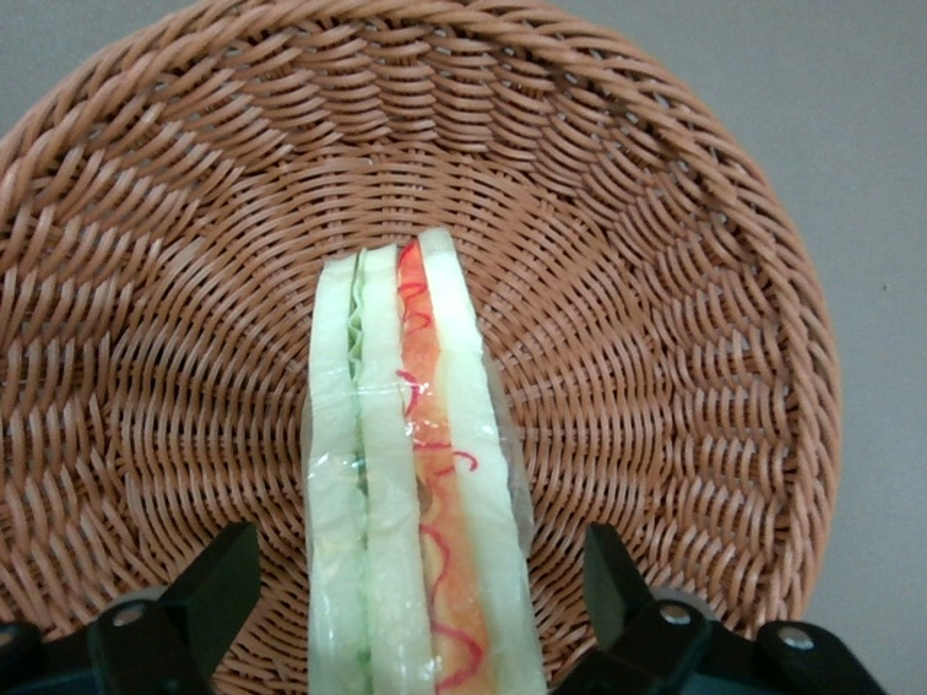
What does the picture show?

A plastic-wrapped sandwich lies in a round brown wicker basket, with two black gripper fingers at the bottom edge of the view.

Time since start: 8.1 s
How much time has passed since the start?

8.1 s

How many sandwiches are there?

One

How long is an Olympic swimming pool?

50 metres

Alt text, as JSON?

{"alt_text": "Wrapped sandwich in a round woven basket, seen from above between two black gripper fingers"}

